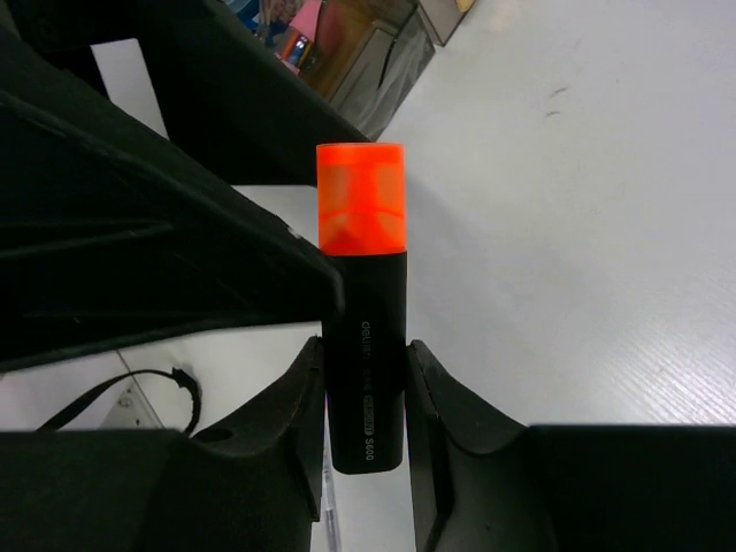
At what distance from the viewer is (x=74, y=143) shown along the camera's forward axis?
0.250 feet

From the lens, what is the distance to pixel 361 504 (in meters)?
0.368

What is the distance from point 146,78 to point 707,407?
2.075ft

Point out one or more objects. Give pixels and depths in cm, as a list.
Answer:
- orange cap (362, 207): 12.9 cm

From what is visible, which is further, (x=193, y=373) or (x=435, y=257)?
(x=193, y=373)

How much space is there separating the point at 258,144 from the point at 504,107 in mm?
255

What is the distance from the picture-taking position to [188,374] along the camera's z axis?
1.553 ft

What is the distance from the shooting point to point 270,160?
162 mm

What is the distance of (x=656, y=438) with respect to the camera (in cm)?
3.4

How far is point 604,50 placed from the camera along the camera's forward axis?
32.4cm

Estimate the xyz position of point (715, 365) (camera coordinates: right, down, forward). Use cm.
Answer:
(20.7, 5.1, 27.3)

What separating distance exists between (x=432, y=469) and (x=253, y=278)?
0.050 metres

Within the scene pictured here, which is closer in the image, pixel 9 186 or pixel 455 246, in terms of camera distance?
pixel 9 186

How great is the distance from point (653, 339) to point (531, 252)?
97 mm

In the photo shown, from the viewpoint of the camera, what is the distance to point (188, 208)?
0.272 ft

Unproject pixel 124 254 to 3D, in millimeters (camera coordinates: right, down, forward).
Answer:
(-49, -5, 88)

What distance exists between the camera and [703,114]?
0.291 meters

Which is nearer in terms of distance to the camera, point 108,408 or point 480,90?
point 480,90
